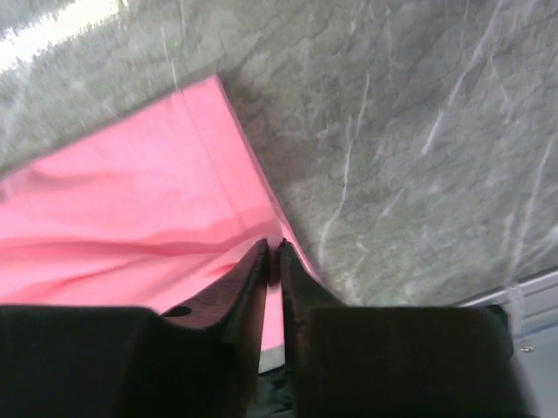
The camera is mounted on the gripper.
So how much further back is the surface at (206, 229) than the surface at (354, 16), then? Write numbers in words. Four centimetres.
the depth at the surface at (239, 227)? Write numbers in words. Nineteen centimetres.
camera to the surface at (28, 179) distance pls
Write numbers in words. Seventeen centimetres.
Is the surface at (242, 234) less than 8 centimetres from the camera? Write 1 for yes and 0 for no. 0
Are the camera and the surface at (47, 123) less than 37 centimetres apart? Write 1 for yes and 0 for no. 1
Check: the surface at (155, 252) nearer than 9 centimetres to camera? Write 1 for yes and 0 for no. 0
